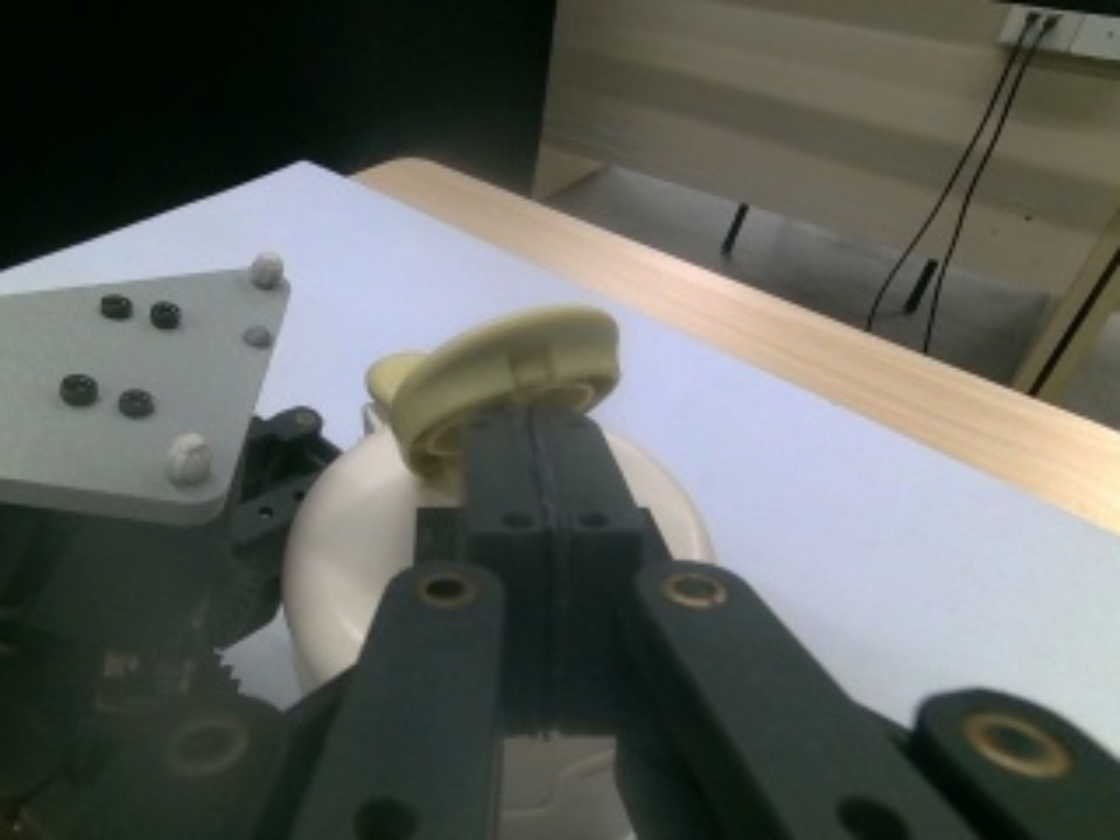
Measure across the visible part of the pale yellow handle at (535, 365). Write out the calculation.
Real span ≈ 3.3 cm
Endpoints: (396, 436), (615, 326)
Span in the image = sqrt((615 - 396)^2 + (436 - 326)^2) = 245 px
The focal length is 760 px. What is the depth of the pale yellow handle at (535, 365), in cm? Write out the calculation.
Depth = focal length * real span / span in the image = 760 * 3.3 / 245 = 10.2 cm
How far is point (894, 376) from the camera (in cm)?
39.1
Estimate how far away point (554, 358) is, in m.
0.099
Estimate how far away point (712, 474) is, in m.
0.306
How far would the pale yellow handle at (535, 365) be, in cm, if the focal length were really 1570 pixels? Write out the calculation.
Depth = focal length * real span / span in the image = 1570 * 3.3 / 245 = 21.1 cm
